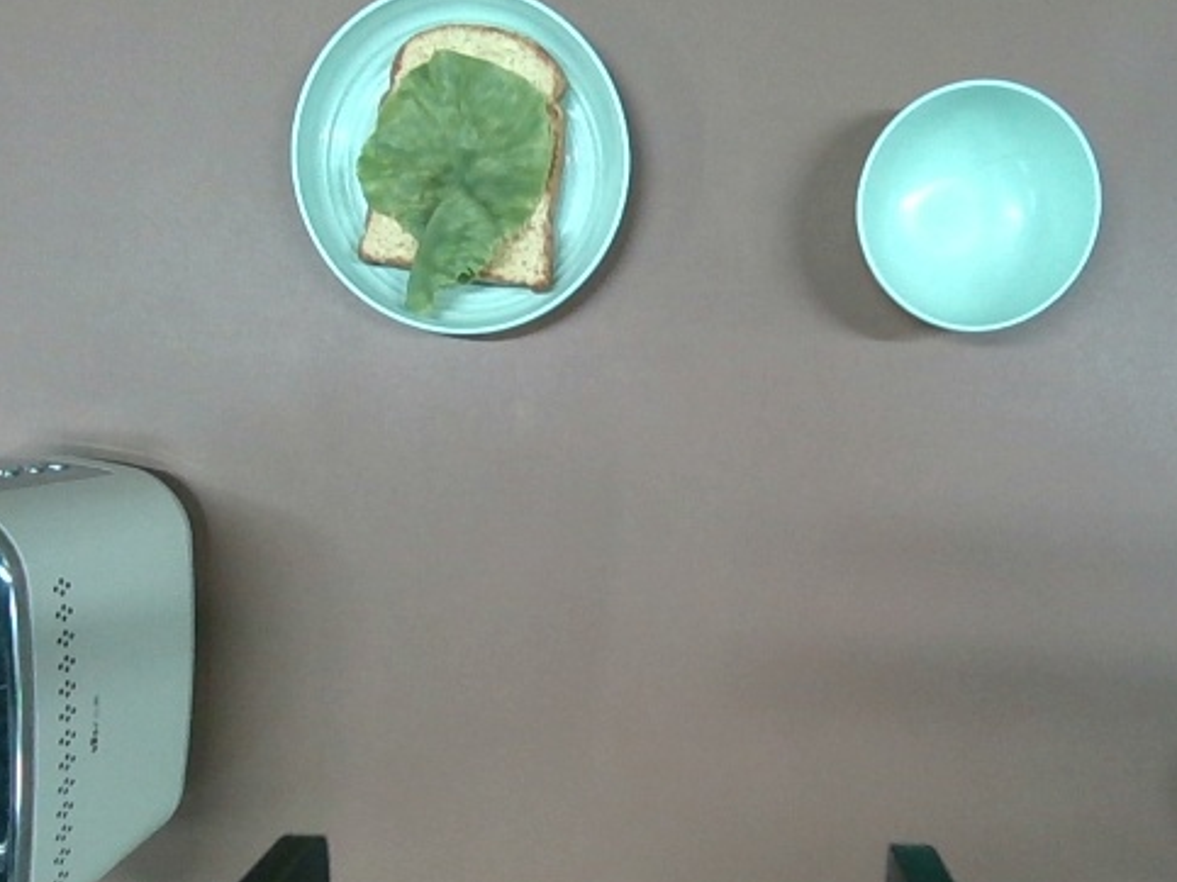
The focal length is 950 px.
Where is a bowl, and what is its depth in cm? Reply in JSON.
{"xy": [978, 198], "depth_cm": 55.7}
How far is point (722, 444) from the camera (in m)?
0.597
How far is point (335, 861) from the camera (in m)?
0.647
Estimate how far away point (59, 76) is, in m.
0.568
